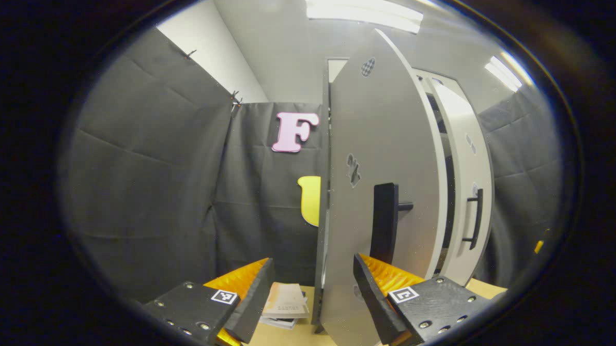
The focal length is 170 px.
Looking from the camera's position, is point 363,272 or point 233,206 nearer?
point 363,272

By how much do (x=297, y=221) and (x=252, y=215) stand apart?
10.30 inches

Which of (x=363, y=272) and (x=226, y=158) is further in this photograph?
(x=226, y=158)

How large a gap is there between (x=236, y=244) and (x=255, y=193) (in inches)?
15.21

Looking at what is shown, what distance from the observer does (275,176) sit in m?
0.937

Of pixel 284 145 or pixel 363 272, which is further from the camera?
pixel 284 145

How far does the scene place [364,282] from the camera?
9.1 cm

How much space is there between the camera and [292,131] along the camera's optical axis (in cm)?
101.0

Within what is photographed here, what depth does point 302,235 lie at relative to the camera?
0.876m

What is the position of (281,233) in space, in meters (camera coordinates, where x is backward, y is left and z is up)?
(-0.880, 0.150, -0.390)

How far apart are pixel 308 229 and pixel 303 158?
46.5 cm

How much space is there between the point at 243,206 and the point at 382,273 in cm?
91.2

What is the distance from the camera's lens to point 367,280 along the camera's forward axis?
0.087 m

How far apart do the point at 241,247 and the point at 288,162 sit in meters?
0.656

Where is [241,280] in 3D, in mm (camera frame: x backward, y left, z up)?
(-83, 46, -82)

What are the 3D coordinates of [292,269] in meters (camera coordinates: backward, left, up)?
(-0.833, 0.094, -0.654)

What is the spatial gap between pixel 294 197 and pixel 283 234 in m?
0.257

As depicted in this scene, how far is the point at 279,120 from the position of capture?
1.010 m

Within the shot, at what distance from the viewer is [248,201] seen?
903 millimetres

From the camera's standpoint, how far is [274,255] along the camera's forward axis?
0.852m

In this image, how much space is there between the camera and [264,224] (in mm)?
882
